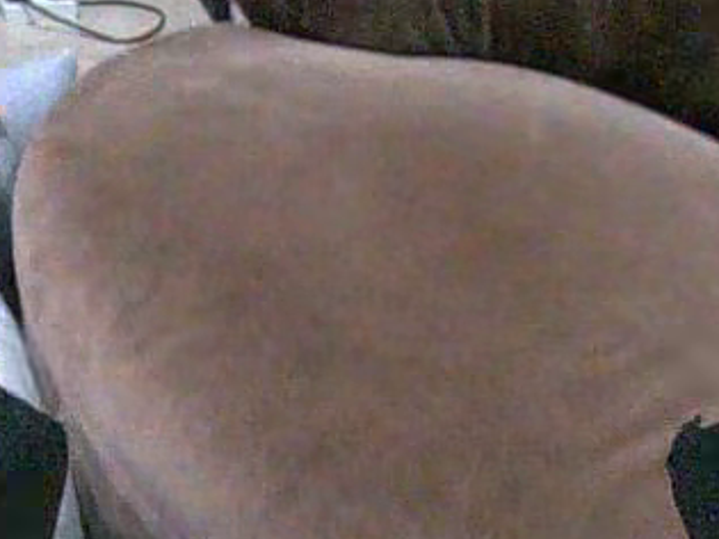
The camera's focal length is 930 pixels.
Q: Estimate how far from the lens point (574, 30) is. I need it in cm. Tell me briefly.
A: Somewhere near 77.9cm.
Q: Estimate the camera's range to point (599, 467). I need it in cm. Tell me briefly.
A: Maybe 37.6cm.
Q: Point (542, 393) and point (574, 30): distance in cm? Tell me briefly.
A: Somewhere around 45.7cm.
